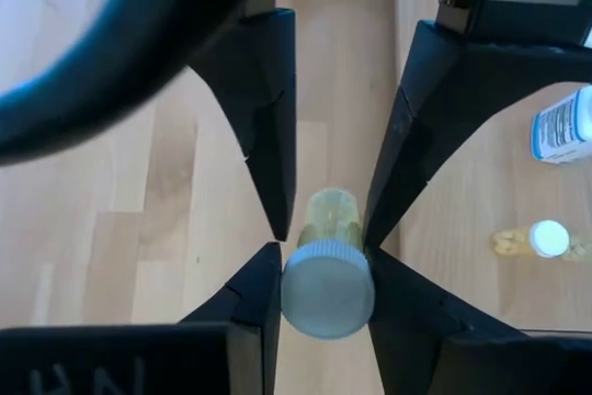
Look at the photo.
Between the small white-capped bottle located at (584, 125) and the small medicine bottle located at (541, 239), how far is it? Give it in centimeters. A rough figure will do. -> 10
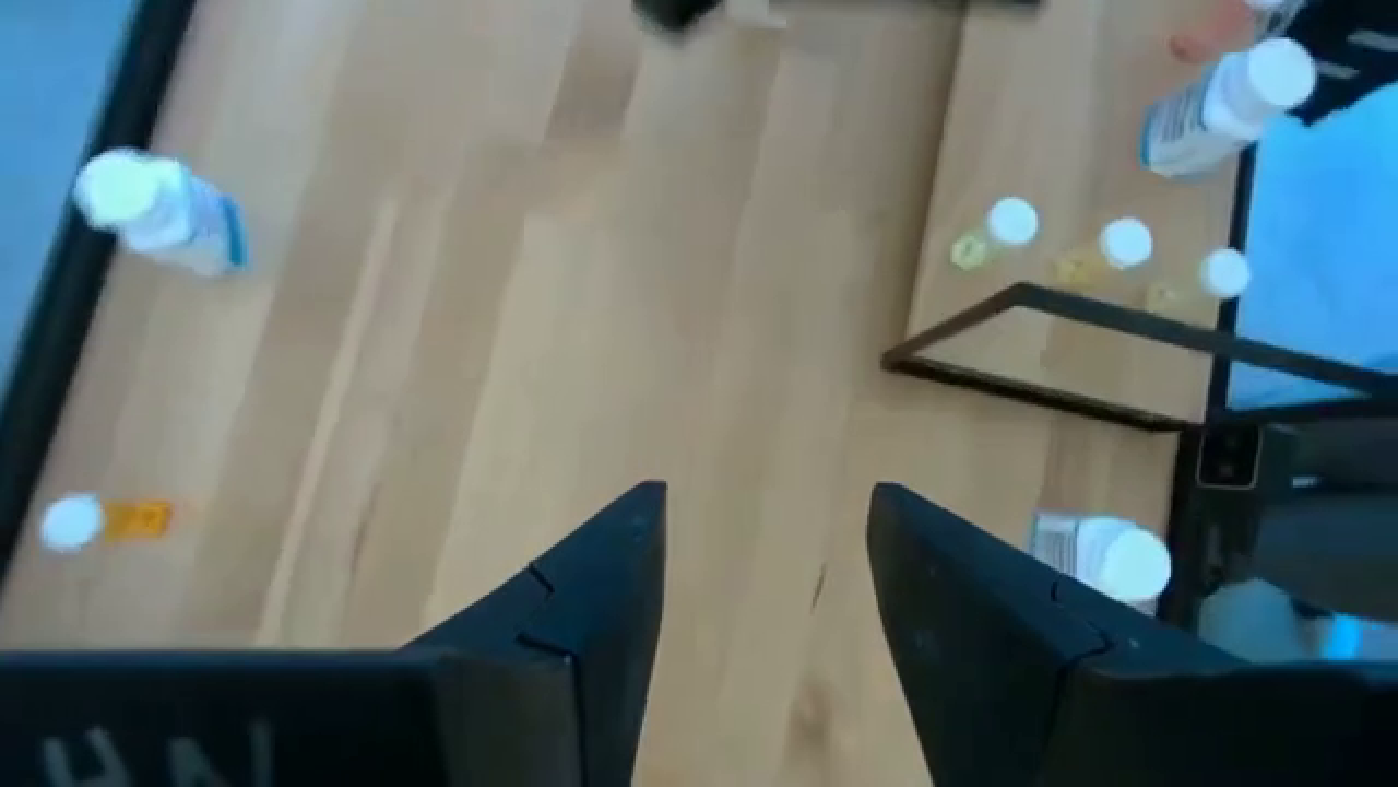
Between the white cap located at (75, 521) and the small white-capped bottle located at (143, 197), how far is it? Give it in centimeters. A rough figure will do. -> 17
